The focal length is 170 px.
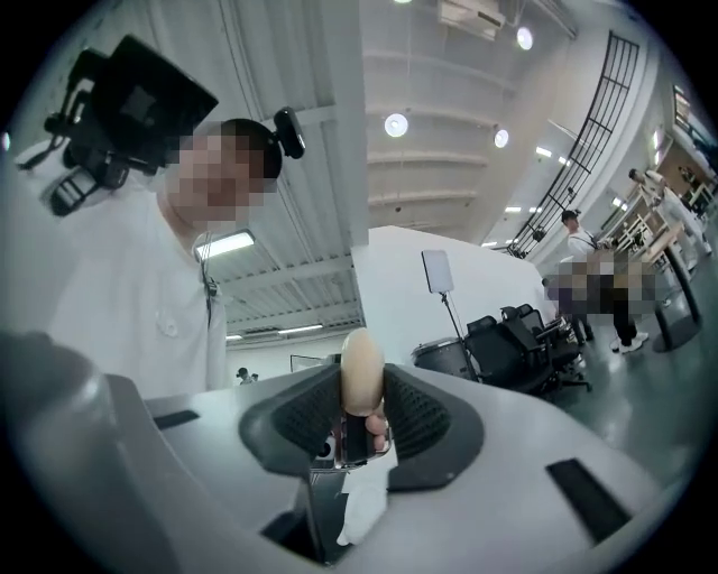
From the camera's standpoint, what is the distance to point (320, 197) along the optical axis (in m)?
1.782

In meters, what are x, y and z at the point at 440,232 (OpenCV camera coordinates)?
(2.960, -1.848, 5.890)

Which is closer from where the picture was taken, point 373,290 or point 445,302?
point 445,302

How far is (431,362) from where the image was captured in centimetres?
155.3

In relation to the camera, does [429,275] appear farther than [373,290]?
No

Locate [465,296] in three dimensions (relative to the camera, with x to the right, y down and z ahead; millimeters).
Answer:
(1532, 218, 2275)

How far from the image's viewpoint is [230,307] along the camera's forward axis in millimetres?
3227

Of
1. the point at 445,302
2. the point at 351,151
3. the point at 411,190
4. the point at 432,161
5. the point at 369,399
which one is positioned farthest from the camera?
the point at 411,190

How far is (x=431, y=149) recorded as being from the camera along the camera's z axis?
3.731m

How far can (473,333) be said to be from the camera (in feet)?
5.371

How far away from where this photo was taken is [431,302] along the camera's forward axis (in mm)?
2124

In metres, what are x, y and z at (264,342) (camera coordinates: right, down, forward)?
(-2.794, 1.749, 4.340)

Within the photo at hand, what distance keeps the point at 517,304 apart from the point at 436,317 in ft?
5.543

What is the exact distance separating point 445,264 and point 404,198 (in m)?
4.226

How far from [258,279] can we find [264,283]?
13.2 cm

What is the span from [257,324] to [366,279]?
3.561m

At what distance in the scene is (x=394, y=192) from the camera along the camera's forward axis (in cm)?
474.7

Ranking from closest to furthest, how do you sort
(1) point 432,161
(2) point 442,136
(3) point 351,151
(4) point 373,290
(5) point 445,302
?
(3) point 351,151 < (5) point 445,302 < (4) point 373,290 < (2) point 442,136 < (1) point 432,161

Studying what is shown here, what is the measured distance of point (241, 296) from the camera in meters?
2.995

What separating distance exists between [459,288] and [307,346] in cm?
403.2

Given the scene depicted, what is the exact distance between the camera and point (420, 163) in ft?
13.248

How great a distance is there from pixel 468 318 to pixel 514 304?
3.622ft

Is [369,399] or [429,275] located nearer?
[369,399]
